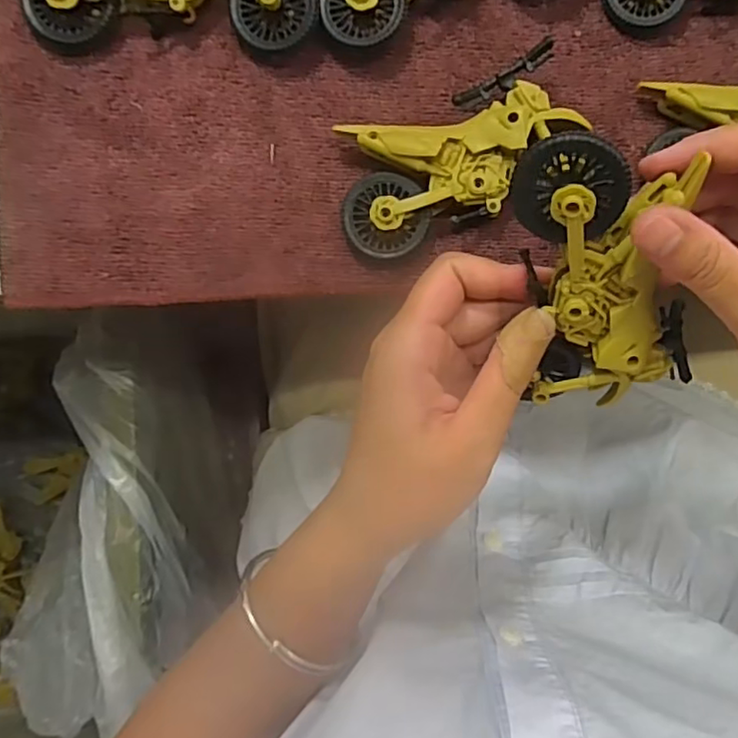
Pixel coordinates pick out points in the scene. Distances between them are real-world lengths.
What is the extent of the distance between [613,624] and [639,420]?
0.514ft

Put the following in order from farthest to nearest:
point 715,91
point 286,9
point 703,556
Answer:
point 703,556, point 286,9, point 715,91

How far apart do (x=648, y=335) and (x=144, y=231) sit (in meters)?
0.215

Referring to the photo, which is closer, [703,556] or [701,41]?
[701,41]

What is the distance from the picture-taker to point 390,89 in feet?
0.894

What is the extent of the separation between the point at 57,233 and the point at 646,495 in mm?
334

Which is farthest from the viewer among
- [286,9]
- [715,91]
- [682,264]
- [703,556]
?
[703,556]

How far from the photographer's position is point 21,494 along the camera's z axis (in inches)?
29.87

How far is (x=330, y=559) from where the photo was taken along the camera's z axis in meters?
0.240

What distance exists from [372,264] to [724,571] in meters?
0.299

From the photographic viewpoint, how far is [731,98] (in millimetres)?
235

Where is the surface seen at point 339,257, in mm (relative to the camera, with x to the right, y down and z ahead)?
(-9, -50, 277)

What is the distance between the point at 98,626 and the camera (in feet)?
1.297

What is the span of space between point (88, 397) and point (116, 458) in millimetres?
43

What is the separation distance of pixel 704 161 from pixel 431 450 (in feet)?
0.421

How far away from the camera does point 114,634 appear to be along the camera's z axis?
1.300ft

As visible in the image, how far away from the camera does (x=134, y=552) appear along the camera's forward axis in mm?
406

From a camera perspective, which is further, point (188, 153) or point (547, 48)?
point (188, 153)

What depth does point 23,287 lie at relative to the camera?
11.50 inches

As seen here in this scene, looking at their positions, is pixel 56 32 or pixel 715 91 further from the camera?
pixel 56 32

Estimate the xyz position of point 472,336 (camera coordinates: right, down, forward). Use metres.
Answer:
(0.043, -0.013, 0.236)

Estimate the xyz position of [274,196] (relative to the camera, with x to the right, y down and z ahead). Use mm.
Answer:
(-37, -76, 279)

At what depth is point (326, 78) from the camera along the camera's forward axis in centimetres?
27.5
